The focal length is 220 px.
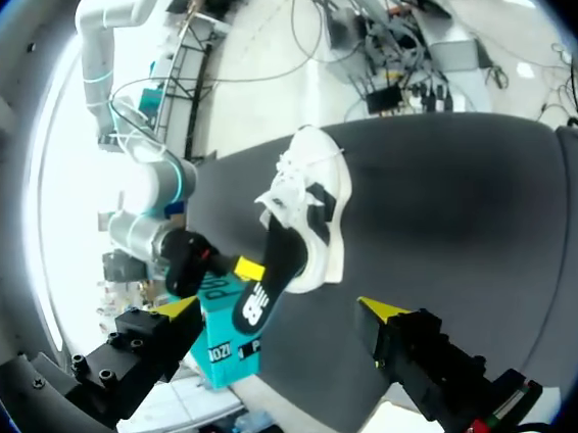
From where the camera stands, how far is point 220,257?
0.324 meters

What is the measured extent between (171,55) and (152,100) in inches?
34.24

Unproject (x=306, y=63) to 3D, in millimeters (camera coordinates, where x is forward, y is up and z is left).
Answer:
(1370, 1186, -152)

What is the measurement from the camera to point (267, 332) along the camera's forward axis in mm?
520

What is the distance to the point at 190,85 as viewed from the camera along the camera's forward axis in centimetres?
281.5

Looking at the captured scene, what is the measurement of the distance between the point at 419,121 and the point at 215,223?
0.665 metres

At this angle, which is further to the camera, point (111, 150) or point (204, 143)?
point (204, 143)

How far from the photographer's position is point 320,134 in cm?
34.9

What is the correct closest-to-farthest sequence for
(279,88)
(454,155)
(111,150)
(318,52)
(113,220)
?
(454,155) < (113,220) < (318,52) < (279,88) < (111,150)

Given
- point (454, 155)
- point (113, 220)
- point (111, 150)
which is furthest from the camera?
point (111, 150)

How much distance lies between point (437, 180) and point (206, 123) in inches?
120.32

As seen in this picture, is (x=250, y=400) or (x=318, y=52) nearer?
(x=318, y=52)

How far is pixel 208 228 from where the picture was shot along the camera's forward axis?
76.1 centimetres

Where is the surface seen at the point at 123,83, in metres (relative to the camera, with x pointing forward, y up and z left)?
(1.877, 1.873, 2.262)

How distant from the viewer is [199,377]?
2417mm

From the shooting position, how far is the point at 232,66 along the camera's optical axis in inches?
89.52

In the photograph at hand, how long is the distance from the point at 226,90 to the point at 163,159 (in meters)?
2.511

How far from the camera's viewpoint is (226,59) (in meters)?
2.423

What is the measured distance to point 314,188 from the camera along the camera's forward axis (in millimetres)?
336

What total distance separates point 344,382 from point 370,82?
1.204 m

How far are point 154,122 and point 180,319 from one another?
2.962 meters

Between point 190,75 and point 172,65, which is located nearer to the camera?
point 172,65

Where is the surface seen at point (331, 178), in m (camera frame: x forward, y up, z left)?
(0.341, 0.062, -0.069)
